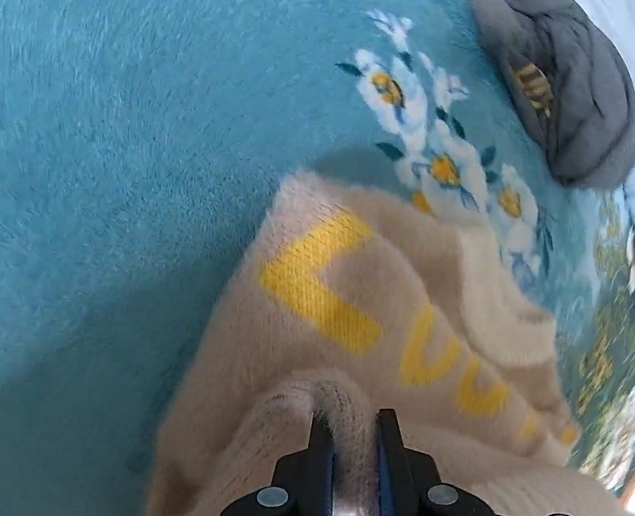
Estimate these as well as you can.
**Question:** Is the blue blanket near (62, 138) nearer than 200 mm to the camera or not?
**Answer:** yes

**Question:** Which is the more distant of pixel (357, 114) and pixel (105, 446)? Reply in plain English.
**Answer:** When pixel (357, 114) and pixel (105, 446) are compared by camera distance, the farther is pixel (357, 114).

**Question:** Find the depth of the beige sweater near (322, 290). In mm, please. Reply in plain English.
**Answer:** In camera coordinates, the beige sweater near (322, 290) has a depth of 144 mm.

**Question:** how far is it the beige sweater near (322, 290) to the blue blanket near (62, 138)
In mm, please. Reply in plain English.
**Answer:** The direct distance between the beige sweater near (322, 290) and the blue blanket near (62, 138) works out to 129 mm.

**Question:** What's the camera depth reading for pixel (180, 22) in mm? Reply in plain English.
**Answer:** The distance between the lens and pixel (180, 22) is 156 mm.

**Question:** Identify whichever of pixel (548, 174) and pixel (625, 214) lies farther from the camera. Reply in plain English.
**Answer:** Of pixel (548, 174) and pixel (625, 214), the camera is farther from pixel (625, 214).

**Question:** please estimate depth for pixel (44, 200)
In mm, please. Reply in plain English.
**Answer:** Pixel (44, 200) is at a depth of 133 mm.

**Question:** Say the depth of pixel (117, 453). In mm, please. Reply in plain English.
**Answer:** Relative to the camera, pixel (117, 453) sits at a depth of 149 mm.

